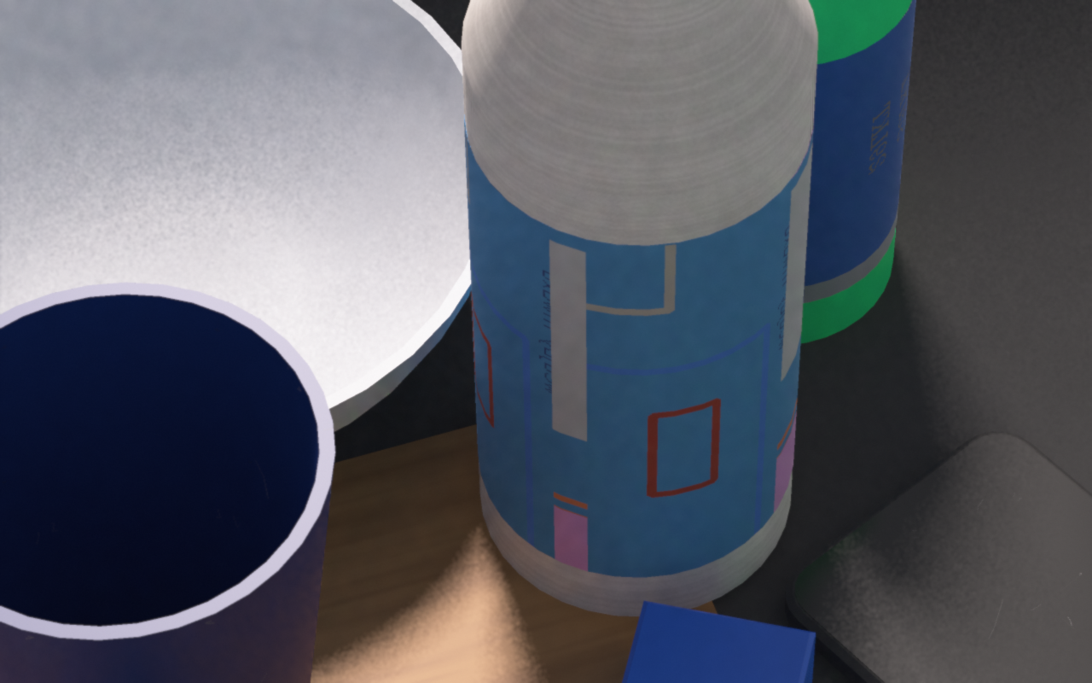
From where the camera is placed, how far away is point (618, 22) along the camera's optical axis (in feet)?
2.499

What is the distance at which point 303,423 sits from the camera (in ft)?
2.621

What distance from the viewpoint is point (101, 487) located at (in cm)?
84.4

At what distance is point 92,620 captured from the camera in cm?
87.0

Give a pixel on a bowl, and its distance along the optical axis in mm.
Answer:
[244, 168], 965 mm

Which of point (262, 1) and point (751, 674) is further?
point (262, 1)

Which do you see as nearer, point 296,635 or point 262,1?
point 296,635

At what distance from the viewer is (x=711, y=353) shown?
32.38 inches

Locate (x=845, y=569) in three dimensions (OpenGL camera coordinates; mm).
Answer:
(65, -50, -891)

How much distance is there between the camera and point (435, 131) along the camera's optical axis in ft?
3.077

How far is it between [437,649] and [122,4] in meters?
0.181

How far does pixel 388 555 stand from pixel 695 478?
8.4 cm

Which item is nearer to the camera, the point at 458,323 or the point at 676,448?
the point at 676,448

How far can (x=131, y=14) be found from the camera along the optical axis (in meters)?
0.962

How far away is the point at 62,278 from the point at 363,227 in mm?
71

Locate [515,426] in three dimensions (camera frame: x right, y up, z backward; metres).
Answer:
(-0.006, -0.018, -0.855)

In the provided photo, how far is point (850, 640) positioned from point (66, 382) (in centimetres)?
18.2

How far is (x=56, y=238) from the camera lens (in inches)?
37.53
